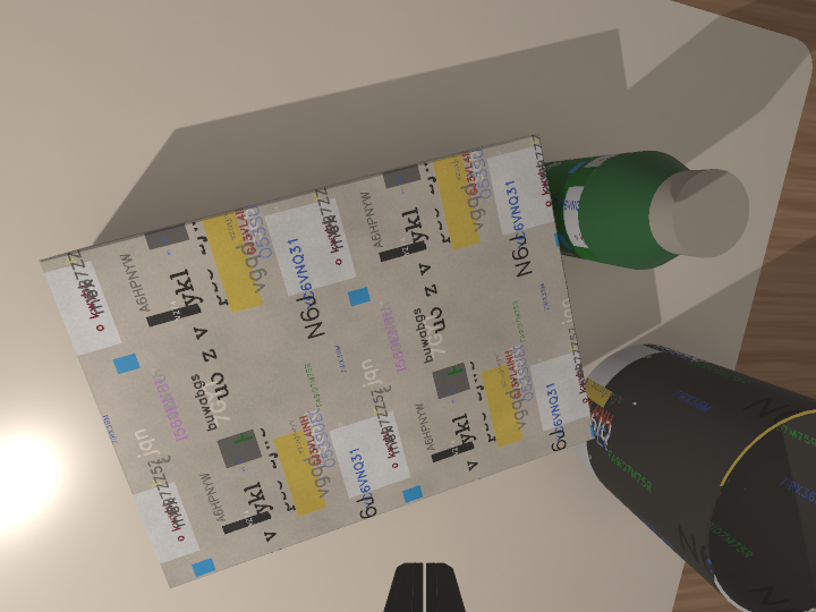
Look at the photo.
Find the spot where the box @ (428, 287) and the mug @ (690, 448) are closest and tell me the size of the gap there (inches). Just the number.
0.9

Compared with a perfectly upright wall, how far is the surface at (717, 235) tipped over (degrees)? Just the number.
90

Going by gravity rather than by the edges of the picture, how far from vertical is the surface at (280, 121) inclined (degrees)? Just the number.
90

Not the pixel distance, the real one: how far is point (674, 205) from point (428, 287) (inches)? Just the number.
3.7

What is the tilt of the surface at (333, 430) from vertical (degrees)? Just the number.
90

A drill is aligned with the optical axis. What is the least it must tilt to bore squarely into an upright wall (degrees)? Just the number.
73

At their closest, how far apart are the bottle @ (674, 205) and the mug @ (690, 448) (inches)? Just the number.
2.7

